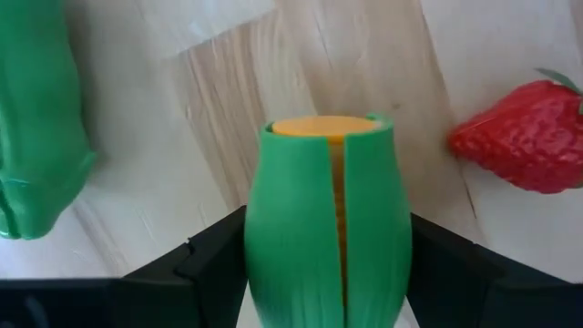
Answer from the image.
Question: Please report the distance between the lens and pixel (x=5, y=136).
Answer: 3.3 inches

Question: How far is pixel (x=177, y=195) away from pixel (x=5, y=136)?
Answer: 2.1 inches

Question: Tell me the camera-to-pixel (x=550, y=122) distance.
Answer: 3.2 inches

